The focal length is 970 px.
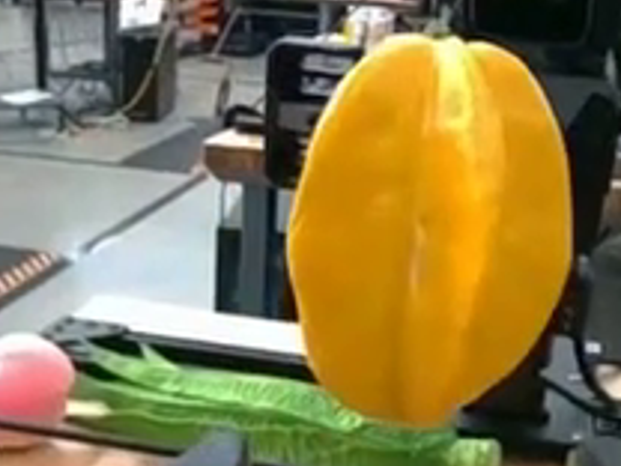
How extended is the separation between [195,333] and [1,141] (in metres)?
4.901

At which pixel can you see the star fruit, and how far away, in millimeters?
(425, 219), 165 millimeters

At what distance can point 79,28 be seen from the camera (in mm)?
5964

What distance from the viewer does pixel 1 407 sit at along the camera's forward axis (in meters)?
0.636

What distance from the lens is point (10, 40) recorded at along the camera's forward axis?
588.5 centimetres

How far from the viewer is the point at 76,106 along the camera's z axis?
19.007ft

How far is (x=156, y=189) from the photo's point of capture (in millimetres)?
4616

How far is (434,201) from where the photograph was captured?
0.165 meters

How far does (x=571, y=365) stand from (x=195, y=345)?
12.12 inches

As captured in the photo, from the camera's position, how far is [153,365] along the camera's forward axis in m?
0.712

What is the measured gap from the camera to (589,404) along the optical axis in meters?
0.688

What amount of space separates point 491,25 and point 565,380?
0.433 meters

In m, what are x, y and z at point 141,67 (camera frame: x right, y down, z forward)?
(-0.968, -0.945, 5.726)

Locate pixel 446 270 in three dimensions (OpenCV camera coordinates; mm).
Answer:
(23, 7, 164)
